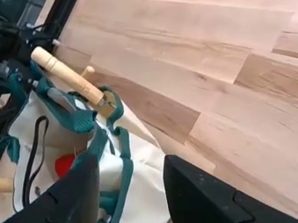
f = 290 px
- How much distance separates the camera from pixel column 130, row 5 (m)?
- 0.512 m.
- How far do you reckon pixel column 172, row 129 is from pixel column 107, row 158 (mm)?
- 139 mm.
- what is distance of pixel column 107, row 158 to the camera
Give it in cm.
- 24.6 cm.
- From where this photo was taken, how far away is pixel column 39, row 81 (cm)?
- 32.7 cm.
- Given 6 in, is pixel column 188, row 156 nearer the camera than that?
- No.
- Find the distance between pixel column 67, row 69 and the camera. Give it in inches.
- 12.3 in.
